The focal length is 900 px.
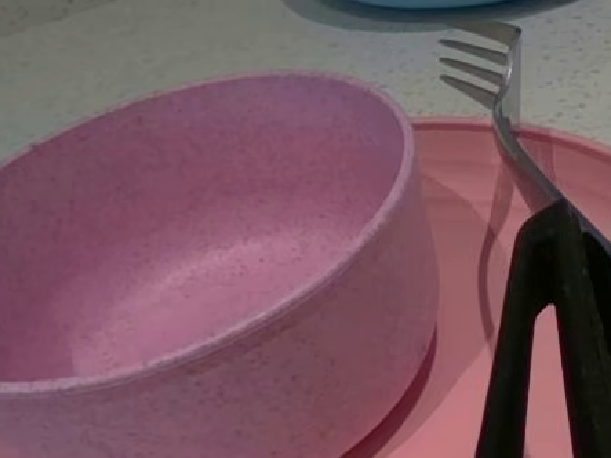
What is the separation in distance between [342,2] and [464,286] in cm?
24.6

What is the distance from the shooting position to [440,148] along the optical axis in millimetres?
289

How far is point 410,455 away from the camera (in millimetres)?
208

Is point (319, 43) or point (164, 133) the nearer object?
point (164, 133)

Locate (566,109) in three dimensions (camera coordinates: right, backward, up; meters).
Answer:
(0.095, -0.323, 0.045)

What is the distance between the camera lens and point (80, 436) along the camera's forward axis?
0.178 m

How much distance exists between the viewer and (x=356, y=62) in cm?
39.7

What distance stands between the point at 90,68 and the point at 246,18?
75mm

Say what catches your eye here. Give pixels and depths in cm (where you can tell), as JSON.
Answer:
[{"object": "small silver fork", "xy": [494, 90]}, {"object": "pink bowl", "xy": [177, 289], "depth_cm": 27.4}]

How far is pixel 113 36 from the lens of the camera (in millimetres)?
489

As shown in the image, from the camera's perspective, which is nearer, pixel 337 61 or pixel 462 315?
pixel 462 315

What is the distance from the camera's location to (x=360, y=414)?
19.4 cm

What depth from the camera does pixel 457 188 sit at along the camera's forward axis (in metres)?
0.282

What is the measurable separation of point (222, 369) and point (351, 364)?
2.9 cm

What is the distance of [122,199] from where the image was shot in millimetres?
268

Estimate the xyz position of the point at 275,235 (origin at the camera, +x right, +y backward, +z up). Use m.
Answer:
(-0.008, -0.276, -0.002)

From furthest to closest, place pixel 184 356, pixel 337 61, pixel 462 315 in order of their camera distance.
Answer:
1. pixel 337 61
2. pixel 462 315
3. pixel 184 356

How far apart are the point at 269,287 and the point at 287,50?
0.604ft
